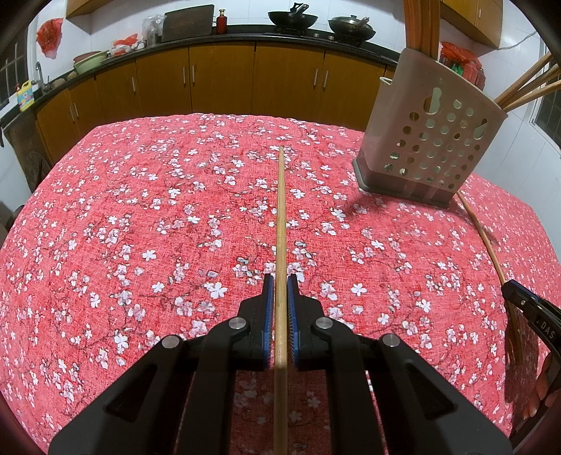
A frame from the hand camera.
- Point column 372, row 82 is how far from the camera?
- It's roughly 97.7 centimeters from the lens.
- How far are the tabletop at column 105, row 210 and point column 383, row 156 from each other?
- The distance is about 25.8 centimeters.
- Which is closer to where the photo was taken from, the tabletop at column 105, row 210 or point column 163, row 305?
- Point column 163, row 305 is closest.
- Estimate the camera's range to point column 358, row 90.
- It's about 103.3 centimeters away.
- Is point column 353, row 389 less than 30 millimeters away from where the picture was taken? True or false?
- false
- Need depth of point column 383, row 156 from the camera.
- Its depth is about 17.1 centimeters.
